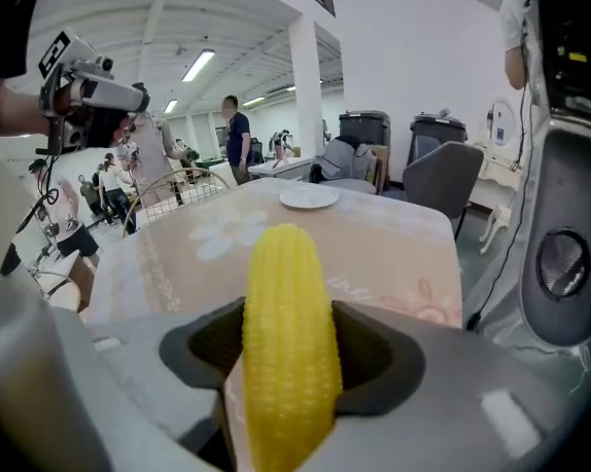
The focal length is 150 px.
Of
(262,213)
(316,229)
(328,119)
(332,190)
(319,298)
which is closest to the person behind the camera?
(319,298)

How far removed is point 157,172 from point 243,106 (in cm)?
572.1

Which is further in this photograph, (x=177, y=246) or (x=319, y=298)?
(x=177, y=246)

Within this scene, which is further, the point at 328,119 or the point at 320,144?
the point at 328,119

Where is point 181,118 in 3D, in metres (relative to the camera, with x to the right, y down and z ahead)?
(-4.058, -4.162, 3.909)

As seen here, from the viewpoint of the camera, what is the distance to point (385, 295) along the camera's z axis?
164 millimetres

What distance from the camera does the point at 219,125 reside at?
16.329ft

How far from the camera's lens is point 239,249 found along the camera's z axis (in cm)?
25.2

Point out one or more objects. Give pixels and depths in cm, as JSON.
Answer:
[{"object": "corn cob", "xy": [290, 346], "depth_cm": 6.7}]

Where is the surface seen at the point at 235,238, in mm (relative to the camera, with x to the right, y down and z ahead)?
(-113, 5, 281)

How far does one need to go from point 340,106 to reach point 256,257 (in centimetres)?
583.9

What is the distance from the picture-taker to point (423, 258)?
0.198 meters

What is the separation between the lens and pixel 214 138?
16.520 feet

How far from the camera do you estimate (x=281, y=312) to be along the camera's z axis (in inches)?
2.99

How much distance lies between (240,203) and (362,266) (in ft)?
1.159

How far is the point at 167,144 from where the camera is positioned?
3.164 ft

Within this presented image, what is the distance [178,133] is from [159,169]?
529.5 cm

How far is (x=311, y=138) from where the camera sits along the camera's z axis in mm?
1708
